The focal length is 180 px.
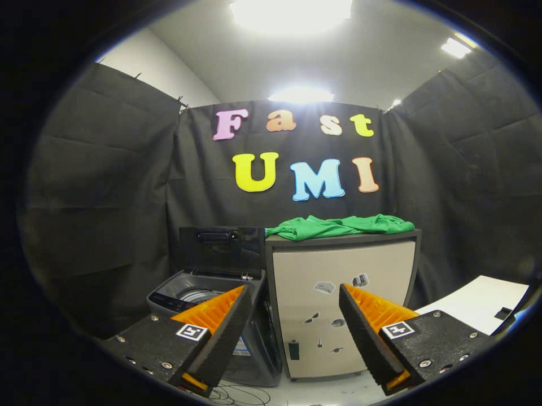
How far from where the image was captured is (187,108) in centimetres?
133.5

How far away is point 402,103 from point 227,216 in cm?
161.6

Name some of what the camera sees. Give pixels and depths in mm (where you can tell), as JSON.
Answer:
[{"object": "white board", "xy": [479, 302]}, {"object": "washing machine", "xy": [203, 298]}, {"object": "green garment", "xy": [341, 225]}, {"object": "beige cabinet", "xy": [327, 315], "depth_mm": 400}]

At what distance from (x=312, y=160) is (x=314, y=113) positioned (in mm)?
504

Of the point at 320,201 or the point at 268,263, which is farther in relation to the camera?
the point at 320,201

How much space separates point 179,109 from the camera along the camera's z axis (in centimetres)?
128.2

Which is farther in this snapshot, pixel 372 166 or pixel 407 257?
pixel 372 166

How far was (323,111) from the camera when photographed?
1.313 m

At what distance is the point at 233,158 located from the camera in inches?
51.31

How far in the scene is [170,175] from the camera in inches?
46.22

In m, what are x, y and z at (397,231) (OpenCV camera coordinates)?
(0.286, 0.074, 0.348)

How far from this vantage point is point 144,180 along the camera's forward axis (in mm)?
977

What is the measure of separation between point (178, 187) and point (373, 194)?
1350 mm

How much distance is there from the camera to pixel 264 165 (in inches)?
51.02

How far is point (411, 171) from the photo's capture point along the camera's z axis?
946 mm

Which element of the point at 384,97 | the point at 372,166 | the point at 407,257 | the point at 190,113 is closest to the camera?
the point at 407,257

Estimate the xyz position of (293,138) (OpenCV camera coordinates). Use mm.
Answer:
(156, -549, 1296)

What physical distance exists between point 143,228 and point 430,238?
1721mm
